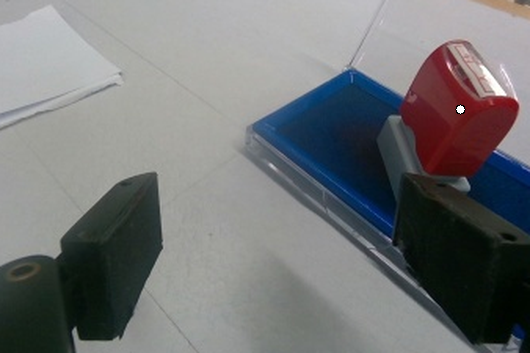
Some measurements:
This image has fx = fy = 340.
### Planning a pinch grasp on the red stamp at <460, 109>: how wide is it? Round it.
about 4 centimetres

